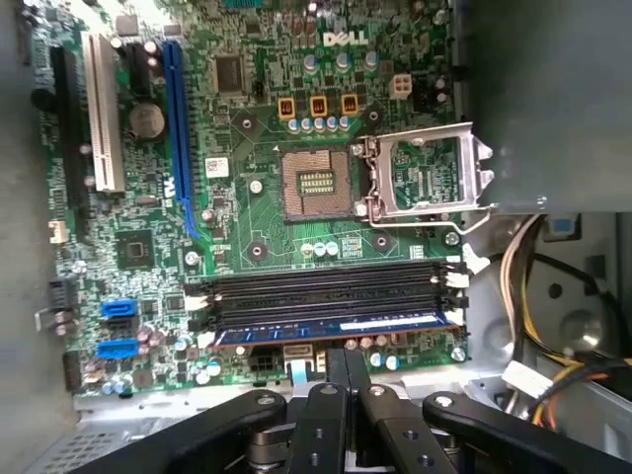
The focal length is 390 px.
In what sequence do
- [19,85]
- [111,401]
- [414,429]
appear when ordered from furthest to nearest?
[111,401] → [19,85] → [414,429]

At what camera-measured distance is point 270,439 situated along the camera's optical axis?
0.337 feet

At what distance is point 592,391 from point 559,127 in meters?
0.138

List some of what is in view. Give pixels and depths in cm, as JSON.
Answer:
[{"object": "green motherboard", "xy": [266, 227], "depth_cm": 23.2}, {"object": "ram", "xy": [337, 325], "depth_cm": 22.0}]

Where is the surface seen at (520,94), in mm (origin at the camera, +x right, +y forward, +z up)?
(95, 180, 69)

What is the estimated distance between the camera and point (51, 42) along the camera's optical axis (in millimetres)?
220

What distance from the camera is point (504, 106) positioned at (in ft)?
0.639

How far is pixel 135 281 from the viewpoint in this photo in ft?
0.758

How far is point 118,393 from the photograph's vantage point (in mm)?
243

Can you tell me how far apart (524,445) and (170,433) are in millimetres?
80

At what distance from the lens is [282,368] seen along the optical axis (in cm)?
23.7

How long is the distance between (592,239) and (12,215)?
342 millimetres

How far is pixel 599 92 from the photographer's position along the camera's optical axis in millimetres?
133

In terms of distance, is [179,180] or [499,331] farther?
[499,331]

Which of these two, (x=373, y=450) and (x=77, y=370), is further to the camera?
(x=77, y=370)

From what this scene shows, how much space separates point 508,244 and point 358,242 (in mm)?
95

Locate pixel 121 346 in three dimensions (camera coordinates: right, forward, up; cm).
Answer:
(-11.6, 23.0, -6.2)

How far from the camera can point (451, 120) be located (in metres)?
0.232
